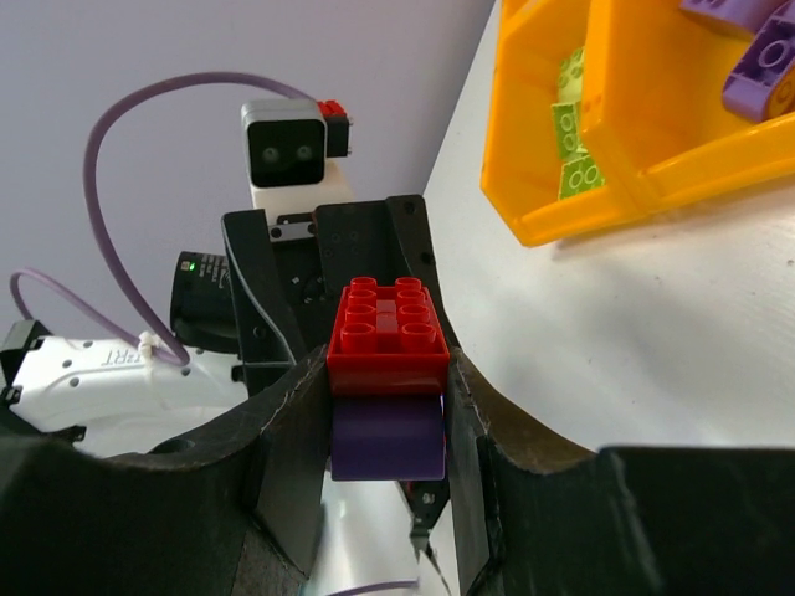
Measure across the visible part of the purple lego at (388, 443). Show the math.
Real span: about 2.2 cm
Endpoints: (388, 396), (388, 478)
Span in the image = 478 - 396 = 82 px
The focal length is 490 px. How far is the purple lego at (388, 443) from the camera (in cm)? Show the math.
Distance from the camera = focal length * real span / span in the image = 490 * 2.2 / 82 = 13.1 cm
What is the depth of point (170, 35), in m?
0.58
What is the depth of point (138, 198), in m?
0.65
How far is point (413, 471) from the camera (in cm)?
13.1
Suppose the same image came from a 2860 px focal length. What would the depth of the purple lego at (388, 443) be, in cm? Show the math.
Distance from the camera = focal length * real span / span in the image = 2860 * 2.2 / 82 = 76.7 cm
